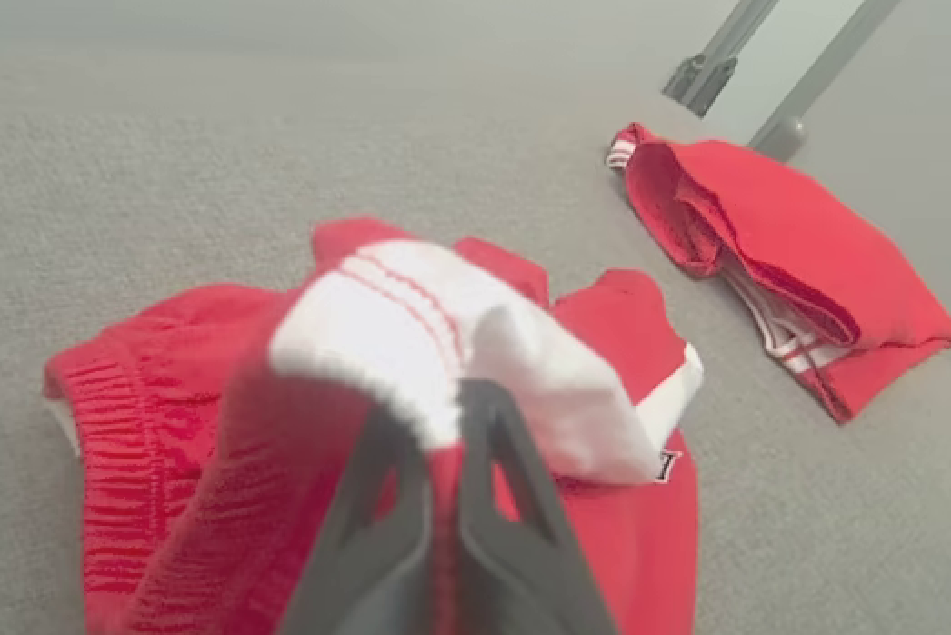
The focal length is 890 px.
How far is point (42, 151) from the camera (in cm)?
31.3
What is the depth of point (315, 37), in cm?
80.2
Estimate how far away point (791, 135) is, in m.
1.07
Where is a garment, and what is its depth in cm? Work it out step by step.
Pixel: (748, 224)
Endpoints: (672, 144), (905, 371)
Size in pixels = sqrt((905 - 672)^2 + (371 - 144)^2) = 325 px
Actual size ≈ 18.3 cm
Depth = focal length * actual size / size in pixels = 890 * 18.3 / 325 = 50.1 cm
